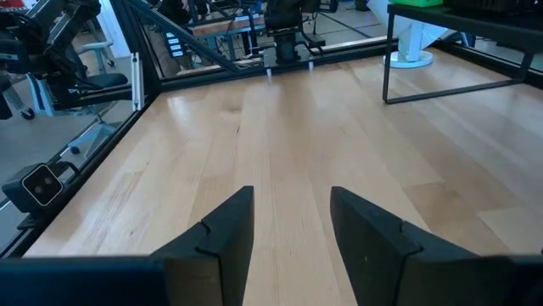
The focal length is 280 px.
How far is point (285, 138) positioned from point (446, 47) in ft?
1.67

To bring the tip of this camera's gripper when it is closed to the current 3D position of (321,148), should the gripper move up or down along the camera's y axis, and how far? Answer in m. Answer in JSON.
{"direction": "up", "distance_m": 0.024}

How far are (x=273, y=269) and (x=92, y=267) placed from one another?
22.3 centimetres

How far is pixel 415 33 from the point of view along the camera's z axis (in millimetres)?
552

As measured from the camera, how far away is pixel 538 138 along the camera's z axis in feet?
1.07

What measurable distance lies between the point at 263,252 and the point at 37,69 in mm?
780

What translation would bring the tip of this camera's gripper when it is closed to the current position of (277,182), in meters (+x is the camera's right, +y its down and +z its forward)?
(-0.001, 0.018, 0.228)

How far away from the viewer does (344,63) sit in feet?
2.25

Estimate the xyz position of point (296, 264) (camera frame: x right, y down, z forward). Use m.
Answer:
(0.023, 0.097, 0.238)

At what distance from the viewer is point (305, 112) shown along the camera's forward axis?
0.49m

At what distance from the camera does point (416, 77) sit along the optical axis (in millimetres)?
542

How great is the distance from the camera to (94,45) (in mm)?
2252

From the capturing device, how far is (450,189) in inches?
11.11

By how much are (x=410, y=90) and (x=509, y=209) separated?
29.9 cm

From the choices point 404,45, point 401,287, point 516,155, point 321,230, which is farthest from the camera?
point 404,45

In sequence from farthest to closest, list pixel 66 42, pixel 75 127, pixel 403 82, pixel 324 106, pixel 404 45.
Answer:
pixel 75 127 > pixel 66 42 > pixel 404 45 > pixel 403 82 > pixel 324 106

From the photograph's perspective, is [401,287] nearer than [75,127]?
Yes

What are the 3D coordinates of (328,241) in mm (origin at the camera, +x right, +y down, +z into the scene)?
(54, 82, 253)

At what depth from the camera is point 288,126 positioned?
0.46 m

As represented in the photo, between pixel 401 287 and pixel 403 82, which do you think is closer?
pixel 401 287

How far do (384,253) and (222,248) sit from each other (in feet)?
0.13

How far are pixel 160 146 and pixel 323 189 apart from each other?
0.29m

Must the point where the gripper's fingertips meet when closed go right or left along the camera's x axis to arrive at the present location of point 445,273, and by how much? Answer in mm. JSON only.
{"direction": "right", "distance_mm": 21}

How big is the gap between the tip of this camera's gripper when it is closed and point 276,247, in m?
0.16

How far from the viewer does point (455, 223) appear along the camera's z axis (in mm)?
247

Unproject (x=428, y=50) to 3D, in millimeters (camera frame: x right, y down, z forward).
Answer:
(384, -246, 665)
